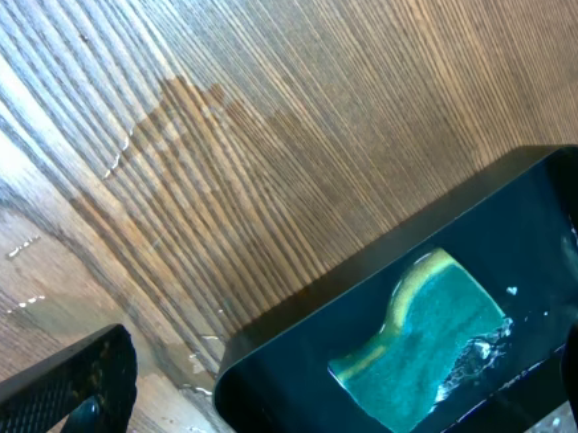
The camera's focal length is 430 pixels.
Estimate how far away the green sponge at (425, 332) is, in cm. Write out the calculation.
True span ≈ 11.0 cm
Endpoints: (362, 407), (472, 277)
Apparent span = √((472 - 362)² + (407 - 277)²) = 170 px
Depth = focal length · true span / apparent span = 430 · 11.0 / 170 = 27.8 cm
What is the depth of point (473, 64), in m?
0.27
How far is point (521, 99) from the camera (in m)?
0.28
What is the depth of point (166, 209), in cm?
24.3
